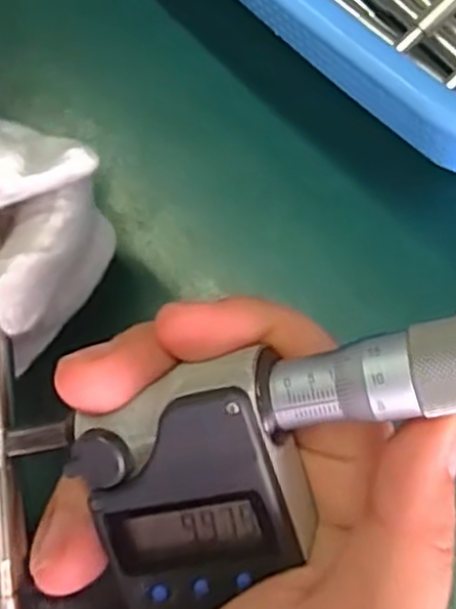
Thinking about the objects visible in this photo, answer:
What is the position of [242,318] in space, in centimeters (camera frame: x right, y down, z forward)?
(0.4, 0.2, 16.3)

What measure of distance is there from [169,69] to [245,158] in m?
0.047

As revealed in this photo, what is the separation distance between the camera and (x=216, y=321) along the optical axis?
0.162 m

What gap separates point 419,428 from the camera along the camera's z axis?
15.2 centimetres

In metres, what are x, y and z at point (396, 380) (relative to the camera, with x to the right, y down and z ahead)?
(0.034, 0.015, 0.150)

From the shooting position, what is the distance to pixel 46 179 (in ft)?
0.589

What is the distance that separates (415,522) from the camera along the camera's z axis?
0.146 meters

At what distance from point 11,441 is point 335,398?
7.9 cm

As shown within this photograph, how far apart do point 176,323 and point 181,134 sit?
135 mm

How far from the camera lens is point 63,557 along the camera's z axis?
0.556 ft

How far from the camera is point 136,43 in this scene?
0.278m

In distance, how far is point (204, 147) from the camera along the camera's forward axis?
0.276m

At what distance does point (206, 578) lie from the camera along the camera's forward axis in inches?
6.72

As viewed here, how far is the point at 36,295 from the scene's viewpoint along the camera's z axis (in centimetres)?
18.5

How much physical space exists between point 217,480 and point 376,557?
3.4 centimetres

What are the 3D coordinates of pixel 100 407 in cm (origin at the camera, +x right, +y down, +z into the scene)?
(-2.6, 2.0, 16.7)
